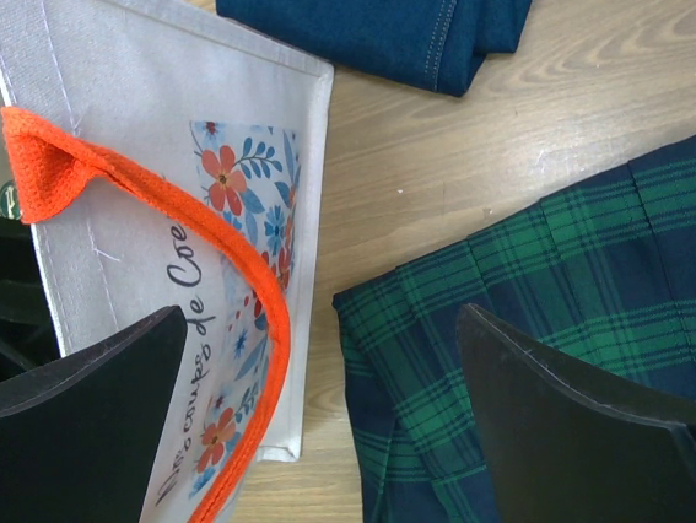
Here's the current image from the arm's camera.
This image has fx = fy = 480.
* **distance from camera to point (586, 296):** 12.6 inches.
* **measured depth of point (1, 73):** 5.8 inches.
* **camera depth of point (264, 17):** 14.2 inches.
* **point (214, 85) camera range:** 10.3 inches.
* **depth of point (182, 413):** 9.3 inches.
